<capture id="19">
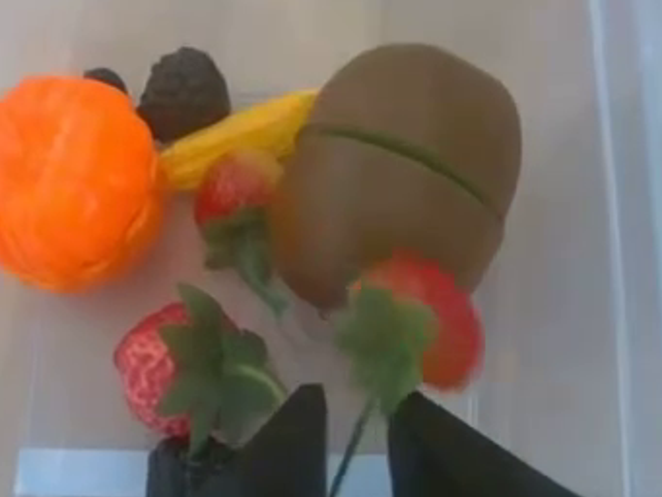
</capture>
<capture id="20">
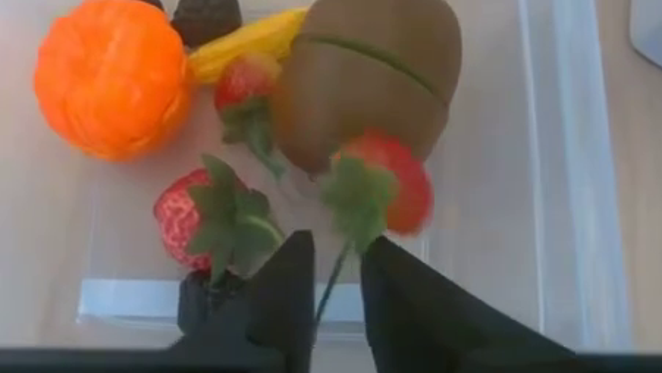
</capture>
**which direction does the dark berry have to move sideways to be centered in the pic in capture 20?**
right

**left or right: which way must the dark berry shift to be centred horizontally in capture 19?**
right

